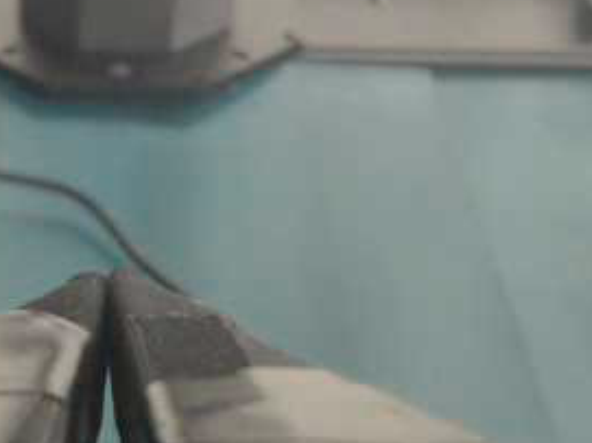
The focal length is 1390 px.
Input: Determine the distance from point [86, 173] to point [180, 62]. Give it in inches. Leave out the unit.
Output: 5
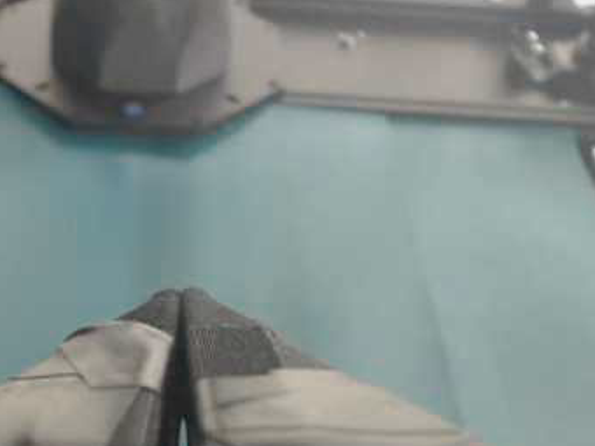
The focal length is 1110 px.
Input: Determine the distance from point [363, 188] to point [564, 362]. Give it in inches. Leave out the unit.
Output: 7
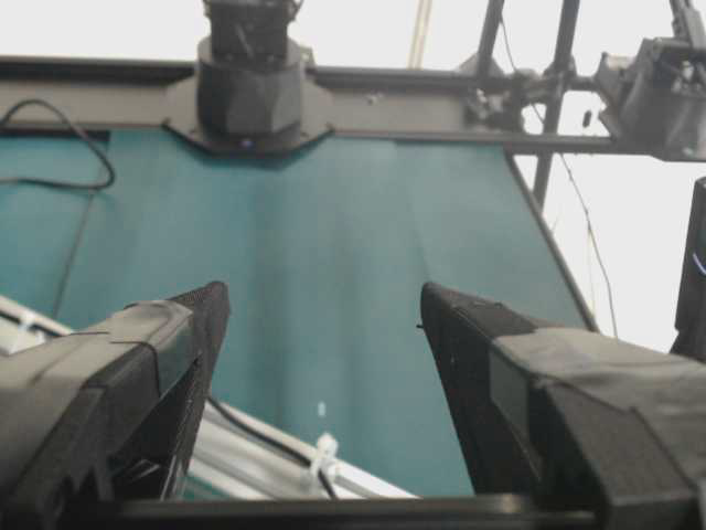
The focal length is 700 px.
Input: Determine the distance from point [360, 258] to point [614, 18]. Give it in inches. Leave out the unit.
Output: 25
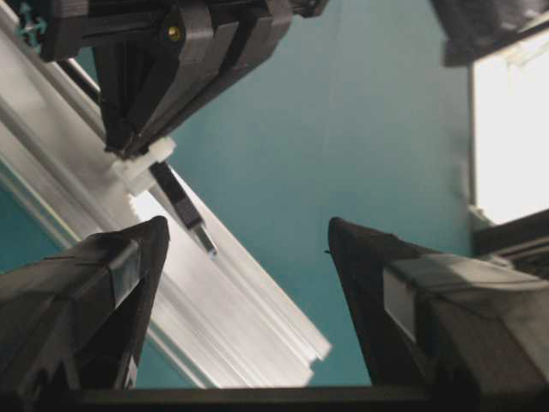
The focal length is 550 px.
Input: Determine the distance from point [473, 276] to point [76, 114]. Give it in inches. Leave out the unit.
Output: 8
